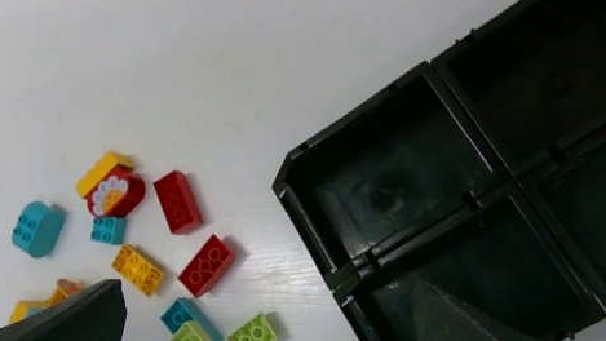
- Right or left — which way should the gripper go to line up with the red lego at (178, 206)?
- Left.
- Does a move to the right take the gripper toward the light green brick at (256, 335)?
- No.
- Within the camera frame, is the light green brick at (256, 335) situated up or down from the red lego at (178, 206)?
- Down.
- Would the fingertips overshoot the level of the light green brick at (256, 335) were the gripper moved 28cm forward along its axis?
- Yes.
